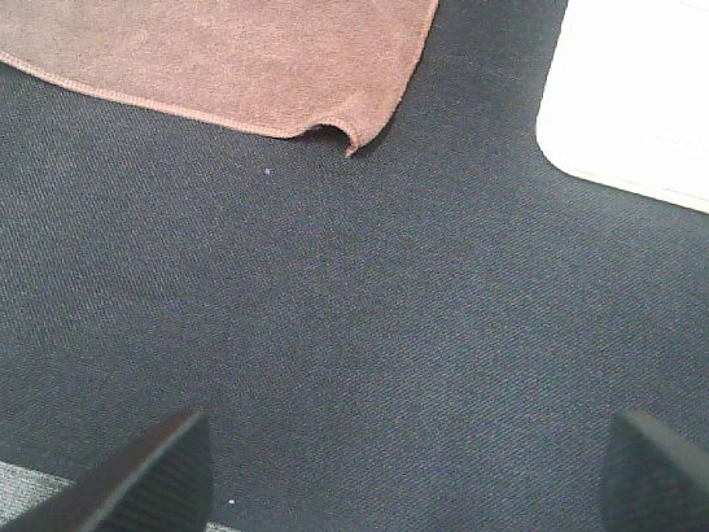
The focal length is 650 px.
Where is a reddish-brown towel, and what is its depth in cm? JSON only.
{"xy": [275, 68], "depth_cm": 40.4}
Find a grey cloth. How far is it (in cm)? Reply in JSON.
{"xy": [411, 327], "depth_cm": 34.3}
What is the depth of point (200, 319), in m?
0.338
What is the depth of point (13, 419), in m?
0.313
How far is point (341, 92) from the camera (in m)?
0.399
